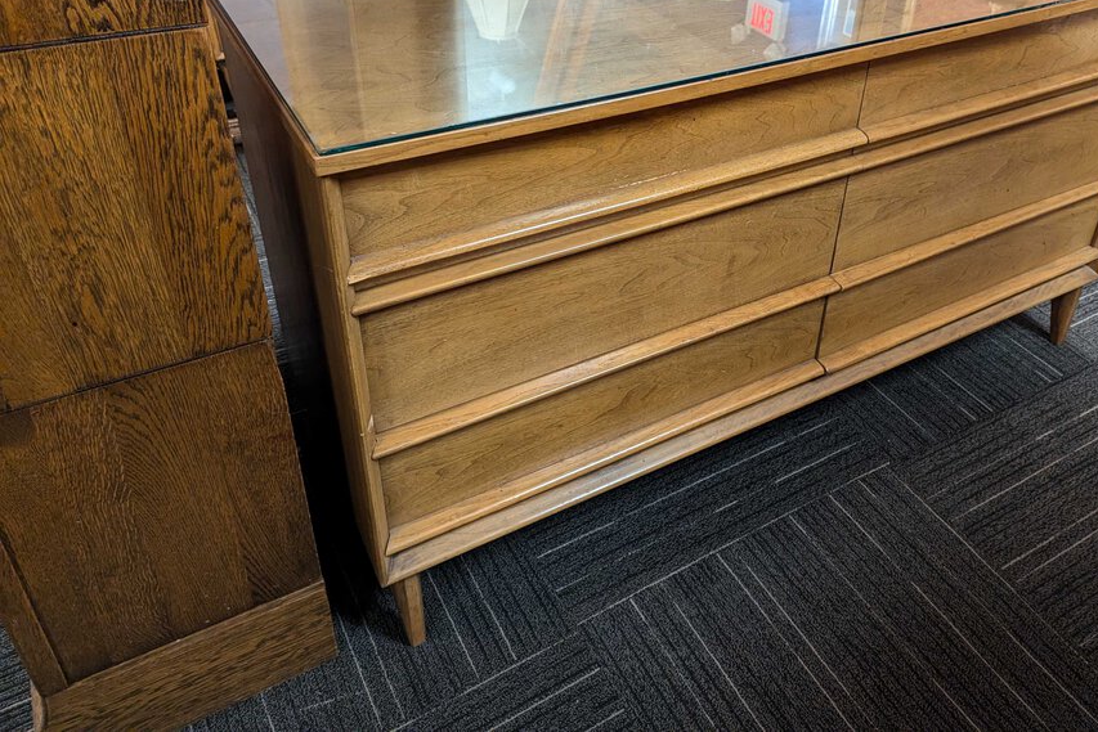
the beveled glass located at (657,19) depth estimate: 159 cm
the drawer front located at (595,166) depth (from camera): 146 cm
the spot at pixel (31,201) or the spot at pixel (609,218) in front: the spot at pixel (31,201)
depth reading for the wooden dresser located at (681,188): 154 cm
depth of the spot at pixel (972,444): 213 cm
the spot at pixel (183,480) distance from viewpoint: 147 cm
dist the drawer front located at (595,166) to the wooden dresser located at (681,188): 13 cm
